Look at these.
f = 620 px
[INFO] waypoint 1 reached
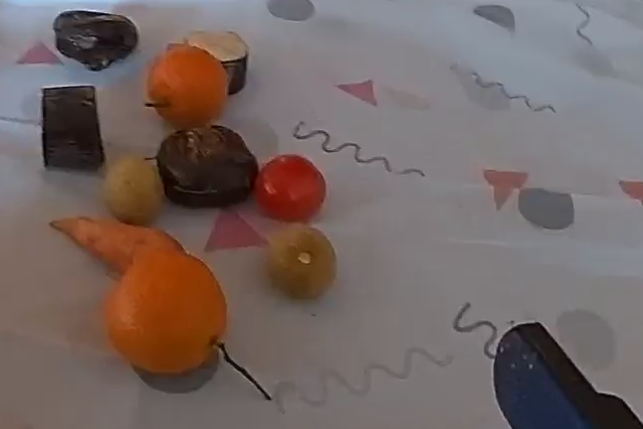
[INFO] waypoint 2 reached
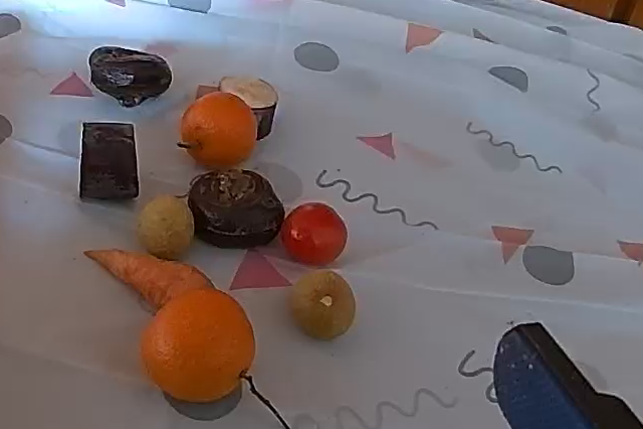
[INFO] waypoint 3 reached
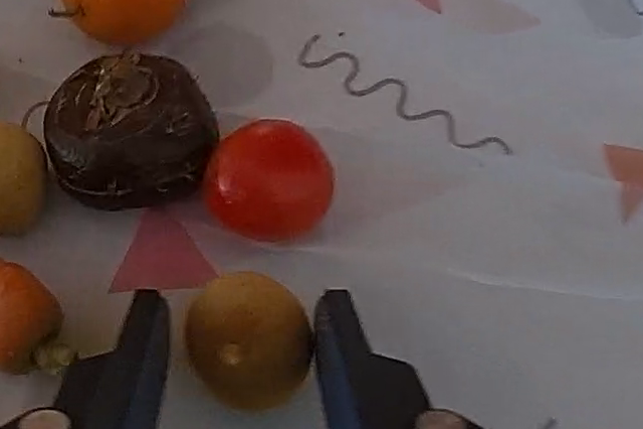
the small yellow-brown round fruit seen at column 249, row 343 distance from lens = 11.4 cm
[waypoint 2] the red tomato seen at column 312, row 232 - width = 3.0 cm
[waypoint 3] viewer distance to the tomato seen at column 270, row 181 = 13.6 cm
